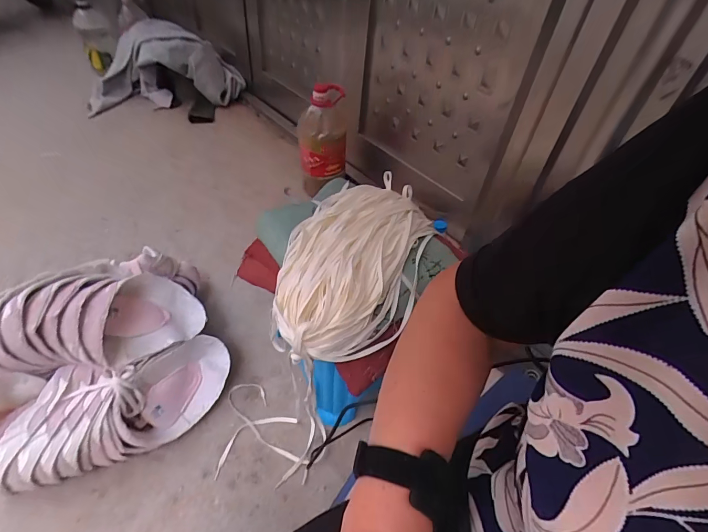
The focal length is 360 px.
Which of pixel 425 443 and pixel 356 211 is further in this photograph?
pixel 356 211

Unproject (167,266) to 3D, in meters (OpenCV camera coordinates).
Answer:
(-0.433, 0.002, 0.847)

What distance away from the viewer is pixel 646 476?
6.37 inches

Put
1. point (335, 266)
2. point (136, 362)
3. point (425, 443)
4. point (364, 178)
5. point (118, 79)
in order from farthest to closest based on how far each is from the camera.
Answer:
point (118, 79)
point (364, 178)
point (136, 362)
point (335, 266)
point (425, 443)

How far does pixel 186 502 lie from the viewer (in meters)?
0.628

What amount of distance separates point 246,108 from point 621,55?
5.328ft

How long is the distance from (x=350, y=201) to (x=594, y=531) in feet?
1.886

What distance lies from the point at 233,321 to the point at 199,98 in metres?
1.352

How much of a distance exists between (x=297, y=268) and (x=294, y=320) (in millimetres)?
94

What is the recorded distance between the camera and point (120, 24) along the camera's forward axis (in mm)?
1882

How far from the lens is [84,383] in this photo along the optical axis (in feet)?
2.043

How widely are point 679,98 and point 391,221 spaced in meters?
0.409

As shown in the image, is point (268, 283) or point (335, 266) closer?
point (335, 266)

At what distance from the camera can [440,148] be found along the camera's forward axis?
1076 mm

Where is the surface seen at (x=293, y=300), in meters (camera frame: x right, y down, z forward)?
(-0.092, 0.052, 0.552)

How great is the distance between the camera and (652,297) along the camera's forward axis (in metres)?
0.166

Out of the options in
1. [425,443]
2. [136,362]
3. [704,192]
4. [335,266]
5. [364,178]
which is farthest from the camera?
[364,178]

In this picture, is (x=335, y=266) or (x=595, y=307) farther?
(x=335, y=266)

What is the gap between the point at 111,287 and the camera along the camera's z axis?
2.122 ft

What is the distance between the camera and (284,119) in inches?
66.57

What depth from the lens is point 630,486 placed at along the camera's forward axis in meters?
0.167

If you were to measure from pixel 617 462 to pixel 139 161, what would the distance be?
1.683 m

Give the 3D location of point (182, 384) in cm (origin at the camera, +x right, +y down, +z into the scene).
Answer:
(-33.7, 23.2, 71.9)
